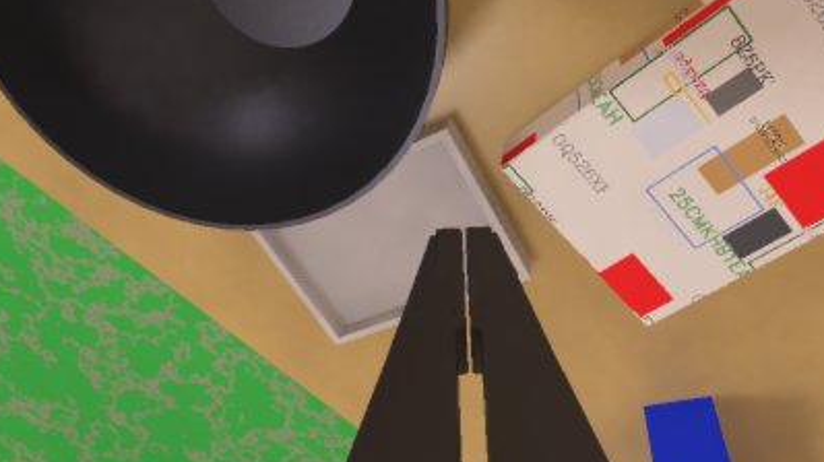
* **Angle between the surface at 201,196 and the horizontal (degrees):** 84°
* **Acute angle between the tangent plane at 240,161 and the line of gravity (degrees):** 26°
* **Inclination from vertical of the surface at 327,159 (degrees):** 24°
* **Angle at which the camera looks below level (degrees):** 56°
